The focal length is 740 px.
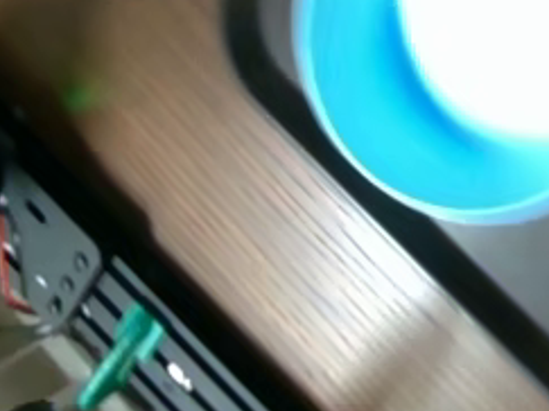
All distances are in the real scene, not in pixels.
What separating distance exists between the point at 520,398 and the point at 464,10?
0.558 ft

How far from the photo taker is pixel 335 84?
0.271 meters

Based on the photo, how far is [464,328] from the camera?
12.52 inches

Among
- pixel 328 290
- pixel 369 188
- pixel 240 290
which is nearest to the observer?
pixel 369 188

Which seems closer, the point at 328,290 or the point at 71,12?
the point at 328,290

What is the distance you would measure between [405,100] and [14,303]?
0.867 ft

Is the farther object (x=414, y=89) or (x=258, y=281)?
(x=258, y=281)

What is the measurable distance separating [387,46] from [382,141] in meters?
0.040

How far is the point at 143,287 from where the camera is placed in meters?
0.394

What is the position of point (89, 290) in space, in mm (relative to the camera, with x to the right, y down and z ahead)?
(-95, 45, 411)

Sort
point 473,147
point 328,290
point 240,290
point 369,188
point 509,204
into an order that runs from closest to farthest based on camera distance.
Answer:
point 509,204
point 473,147
point 369,188
point 328,290
point 240,290

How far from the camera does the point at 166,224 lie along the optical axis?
0.398m

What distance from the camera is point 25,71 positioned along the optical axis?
419mm

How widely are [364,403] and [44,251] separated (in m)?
0.186

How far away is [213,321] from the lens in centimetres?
39.5

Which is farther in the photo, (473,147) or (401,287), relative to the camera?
(401,287)

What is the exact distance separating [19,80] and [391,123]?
9.19 inches

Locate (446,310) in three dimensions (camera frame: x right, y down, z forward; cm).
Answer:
(7.7, 4.7, 32.0)

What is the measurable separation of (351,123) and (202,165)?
120mm

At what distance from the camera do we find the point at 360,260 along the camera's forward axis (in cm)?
33.7

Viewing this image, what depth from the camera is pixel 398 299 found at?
1.091ft

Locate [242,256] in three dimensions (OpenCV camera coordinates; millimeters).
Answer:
(-14, 25, 376)

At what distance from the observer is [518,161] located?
0.866 ft
